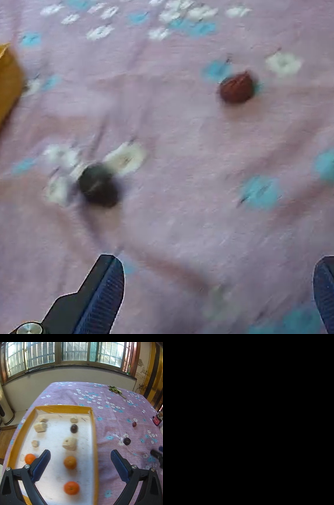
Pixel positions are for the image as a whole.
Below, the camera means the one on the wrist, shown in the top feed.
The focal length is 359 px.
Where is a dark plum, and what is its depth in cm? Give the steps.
Pixel: (98, 182)
Endpoints: (87, 165), (111, 207)
Size in the image = √((111 − 87)² + (207 − 165)²) = 48 px
Physical size ≈ 2.8 cm
Distance = focal length × physical size ÷ size in the image = 359 × 2.8 ÷ 48 = 20.9 cm
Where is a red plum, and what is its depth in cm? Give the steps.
Pixel: (236, 89)
Endpoints: (220, 98), (256, 80)
Size in the image = √((256 − 220)² + (98 − 80)²) = 40 px
Physical size ≈ 2.8 cm
Distance = focal length × physical size ÷ size in the image = 359 × 2.8 ÷ 40 = 25.1 cm
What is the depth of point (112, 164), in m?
0.220
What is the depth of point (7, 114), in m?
0.264
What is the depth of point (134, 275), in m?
0.177
